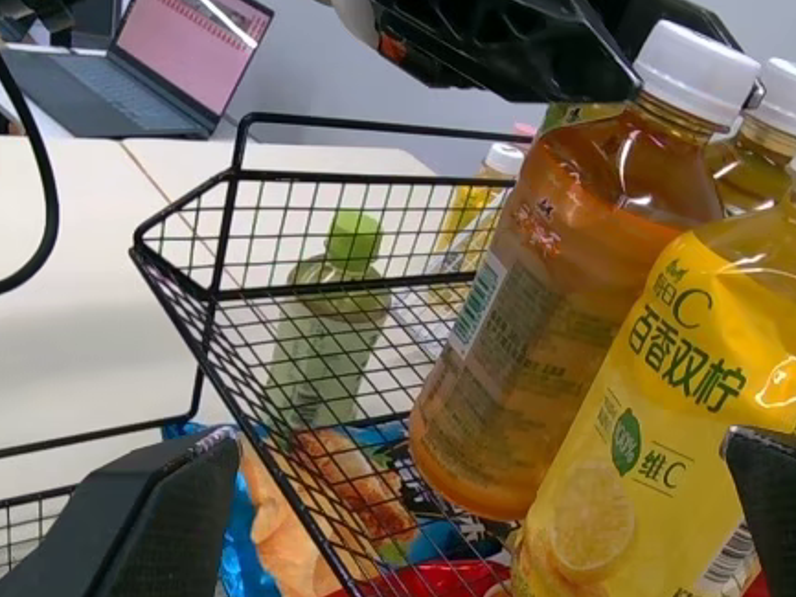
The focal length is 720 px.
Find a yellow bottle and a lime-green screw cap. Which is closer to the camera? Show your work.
Yellow bottle: at (773, 320), depth ≈ 14.7 cm
Lime-green screw cap: at (352, 243), depth ≈ 40.1 cm
Compare the depths: 14.7 < 40.1
Closer to the camera: yellow bottle
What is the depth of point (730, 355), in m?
0.151
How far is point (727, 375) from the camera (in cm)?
15.2
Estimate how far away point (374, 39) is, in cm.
20.9
